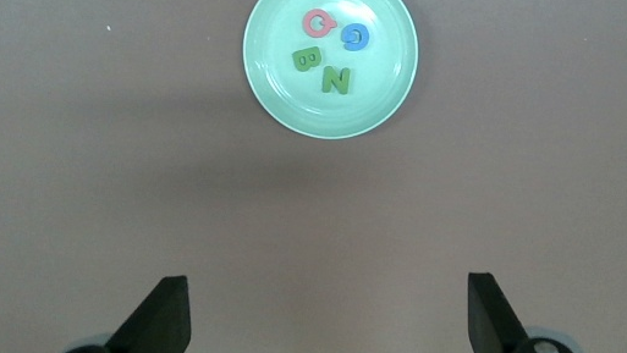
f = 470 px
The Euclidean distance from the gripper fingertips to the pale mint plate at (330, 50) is 41.4cm.
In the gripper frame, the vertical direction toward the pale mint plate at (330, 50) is up.
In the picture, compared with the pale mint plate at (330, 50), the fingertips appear lower.
